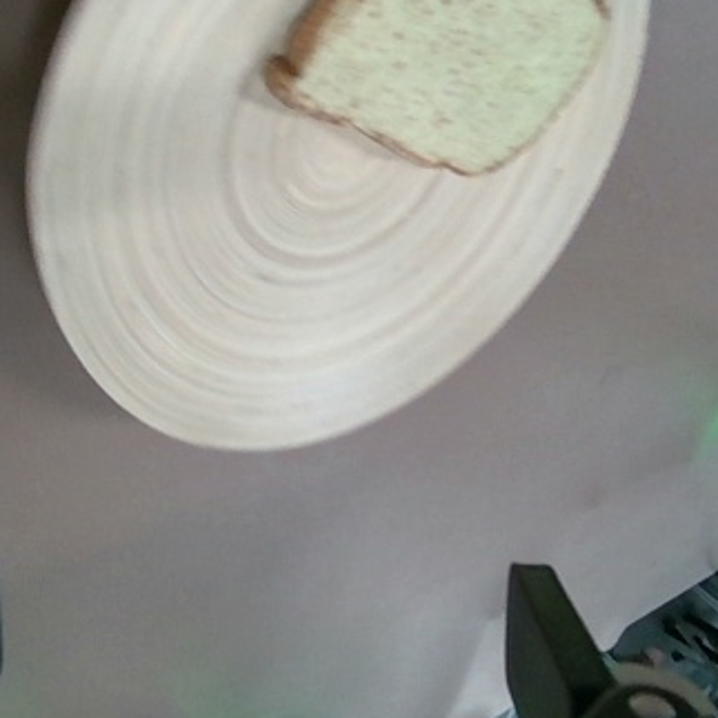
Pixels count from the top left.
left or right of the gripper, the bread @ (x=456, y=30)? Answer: Right!
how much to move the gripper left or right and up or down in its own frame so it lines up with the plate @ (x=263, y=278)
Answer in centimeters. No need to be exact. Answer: The sideways and vertical offset from the gripper's axis to the plate @ (x=263, y=278) is 1 cm to the left and 5 cm up.
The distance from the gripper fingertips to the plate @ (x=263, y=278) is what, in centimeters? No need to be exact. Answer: That's about 24 cm.
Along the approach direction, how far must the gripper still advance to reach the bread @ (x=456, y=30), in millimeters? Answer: Approximately 199 mm.
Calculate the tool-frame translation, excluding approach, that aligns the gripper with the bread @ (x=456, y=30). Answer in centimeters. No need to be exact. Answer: Shift 7 cm to the right and 15 cm up.
